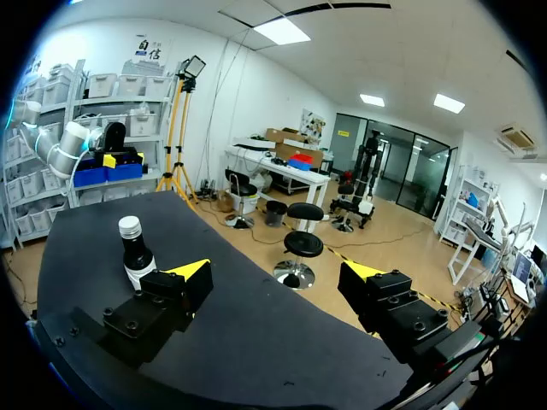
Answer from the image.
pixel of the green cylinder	green cylinder not visible
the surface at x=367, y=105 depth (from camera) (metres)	4.2
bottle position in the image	x=136, y=253
